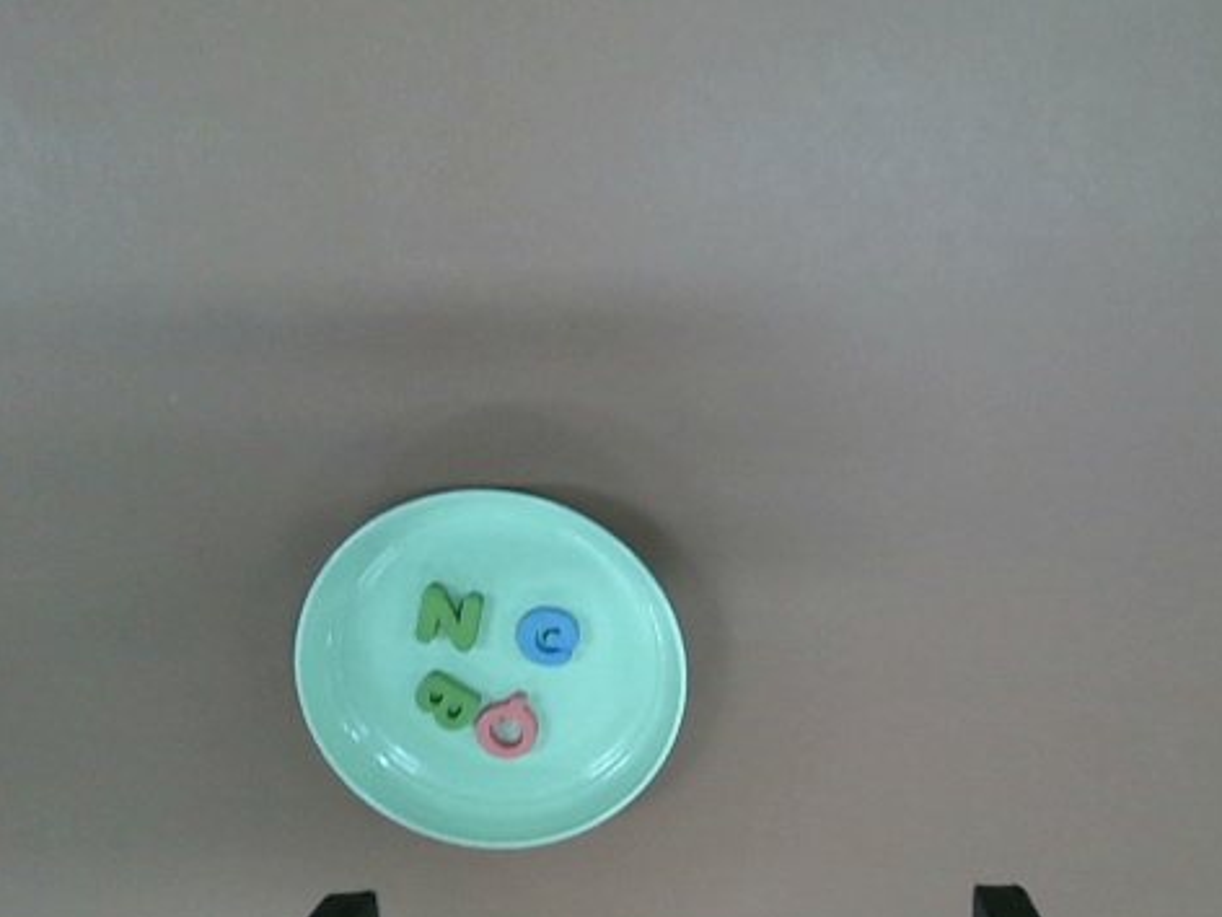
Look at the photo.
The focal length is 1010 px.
The true width of the mint green plate is 196 mm.
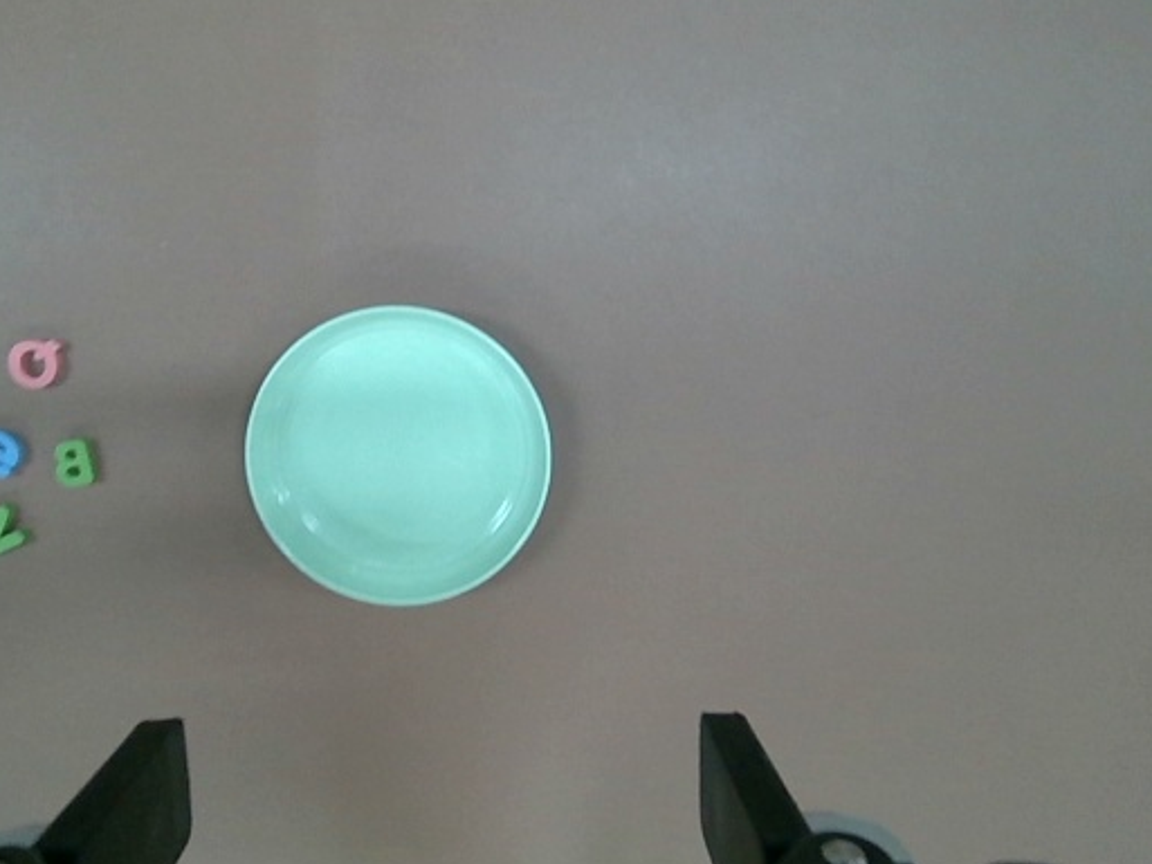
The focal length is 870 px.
The true width of the green plate is 196 mm.
